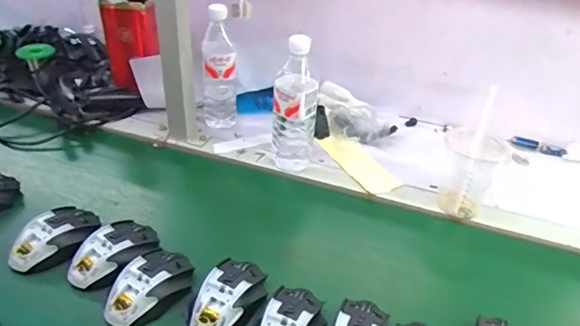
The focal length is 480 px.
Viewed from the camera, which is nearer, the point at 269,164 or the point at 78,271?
the point at 78,271

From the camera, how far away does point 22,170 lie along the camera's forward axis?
807 millimetres

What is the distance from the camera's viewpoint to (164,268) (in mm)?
600

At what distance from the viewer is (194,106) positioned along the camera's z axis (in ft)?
3.04

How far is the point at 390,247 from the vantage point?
0.71 m

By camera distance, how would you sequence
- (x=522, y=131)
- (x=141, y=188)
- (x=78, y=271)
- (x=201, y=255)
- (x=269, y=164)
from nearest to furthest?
(x=78, y=271) < (x=201, y=255) < (x=141, y=188) < (x=269, y=164) < (x=522, y=131)

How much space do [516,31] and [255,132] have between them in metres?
0.52

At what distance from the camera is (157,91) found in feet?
3.03

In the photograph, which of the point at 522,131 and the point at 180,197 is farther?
the point at 522,131

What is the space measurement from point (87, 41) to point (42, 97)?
0.25 meters

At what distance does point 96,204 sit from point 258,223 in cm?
24.7

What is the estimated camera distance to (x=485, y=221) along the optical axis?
2.455 ft

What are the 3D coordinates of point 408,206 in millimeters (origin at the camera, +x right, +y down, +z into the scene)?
(195, 72, 774)

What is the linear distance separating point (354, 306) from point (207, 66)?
1.631ft

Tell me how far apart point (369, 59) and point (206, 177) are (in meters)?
0.43

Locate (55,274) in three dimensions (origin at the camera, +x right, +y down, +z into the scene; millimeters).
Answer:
(-297, 142, 617)

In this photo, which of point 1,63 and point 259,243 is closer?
point 259,243

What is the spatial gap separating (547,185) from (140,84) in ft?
2.54

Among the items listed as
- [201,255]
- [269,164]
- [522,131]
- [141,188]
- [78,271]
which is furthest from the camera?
[522,131]

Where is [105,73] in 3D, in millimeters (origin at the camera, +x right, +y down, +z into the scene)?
(-404, -196, 1063)

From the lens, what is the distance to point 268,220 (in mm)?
736

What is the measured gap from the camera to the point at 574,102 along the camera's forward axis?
886 mm

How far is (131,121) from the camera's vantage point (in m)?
0.94
